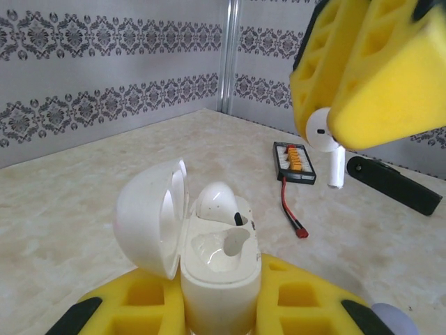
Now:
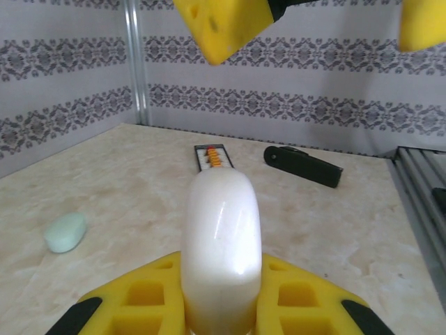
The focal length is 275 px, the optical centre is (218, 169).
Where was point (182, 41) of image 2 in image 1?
[279, 35]
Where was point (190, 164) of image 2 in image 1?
[268, 159]
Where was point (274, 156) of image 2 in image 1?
[359, 168]
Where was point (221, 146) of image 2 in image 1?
[302, 147]
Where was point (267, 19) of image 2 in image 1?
moved
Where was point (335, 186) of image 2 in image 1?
[429, 214]
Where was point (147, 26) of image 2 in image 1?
[247, 16]
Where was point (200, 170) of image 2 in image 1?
[278, 167]
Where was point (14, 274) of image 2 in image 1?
[103, 226]
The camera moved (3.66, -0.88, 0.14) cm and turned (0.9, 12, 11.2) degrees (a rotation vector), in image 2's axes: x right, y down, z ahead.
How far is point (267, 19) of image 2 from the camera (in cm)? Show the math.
Same point in image 1: it moved, so can't triangulate
Depth by eye ~ 13.8 cm
